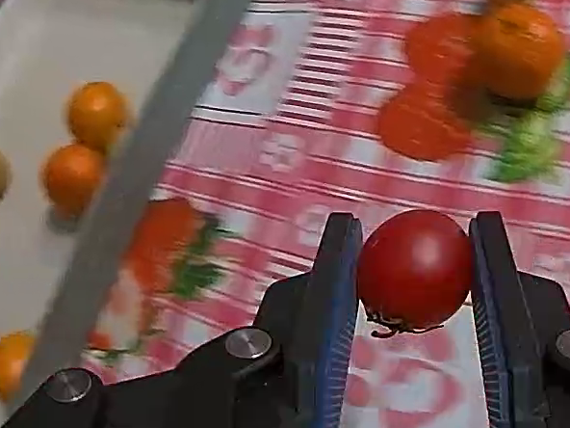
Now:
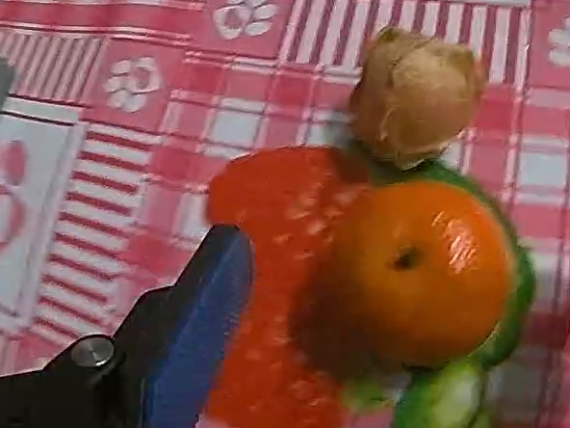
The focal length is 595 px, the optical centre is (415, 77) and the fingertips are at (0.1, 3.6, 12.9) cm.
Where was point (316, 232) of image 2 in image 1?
[460, 51]
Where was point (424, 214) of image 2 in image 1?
[518, 15]
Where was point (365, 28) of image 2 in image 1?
out of view
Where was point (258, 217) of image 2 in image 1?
[427, 46]
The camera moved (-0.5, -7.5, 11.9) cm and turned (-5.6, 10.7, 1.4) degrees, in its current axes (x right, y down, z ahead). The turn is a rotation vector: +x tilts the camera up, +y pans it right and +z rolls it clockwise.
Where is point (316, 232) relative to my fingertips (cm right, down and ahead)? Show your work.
In image 1: (460, 51)
Lens distortion: small
With the camera's turn undone = (460, 51) rotated by (5.6, -10.7, -1.4) degrees = (347, -8)
Parallax in y = -8 - 232 = -240 px
Pixels from centre = -8 - 77 = -85 px
Depth = (focal length * move down - pixels from centre * move ahead) / parallax = (595 * (-7.5) - (-85) * 11.9) / (-240) = (-4462.5 - (-1011.5)) / (-240) = -3451 / (-240) = 14.4 cm
Right of the camera: about -2.5 cm
Down from the camera: about 3.9 cm
Offset = (right, down, depth) - fingertips = (-2.5, 3.9, 14.4) - (0.1, 3.6, 12.9) = (-2.6, 0.3, 1.5) cm
Is that point where the fingertips would close? maybe
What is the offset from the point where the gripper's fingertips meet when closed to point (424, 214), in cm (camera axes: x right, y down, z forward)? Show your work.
In image 1: (518, 15)
Lens distortion: small
With the camera's turn undone = (518, 15) rotated by (5.6, -10.7, -1.4) degrees = (404, -45)
Parallax in y = -45 - 214 = -259 px
Pixels from centre = -45 - 77 = -122 px
Depth = (focal length * move down - pixels from centre * move ahead) / parallax = (595 * (-7.5) - (-122) * 11.9) / (-259) = (-4462.5 - (-1451.8)) / (-259) = -3010.7 / (-259) = 11.6 cm
Right of the camera = (x - centre x) * depth / focal length = (424 - 415) * 11.6 / 595 = 0.2 cm
Down from the camera = (y - centre y) * depth / focal length = (214 - 77) * 11.6 / 595 = 2.7 cm
Offset = (right, down, depth) - fingertips = (0.2, 2.7, 11.6) - (0.1, 3.6, 12.9) = (0.1, -0.9, -1.3) cm
Is that point where the fingertips would close? maybe
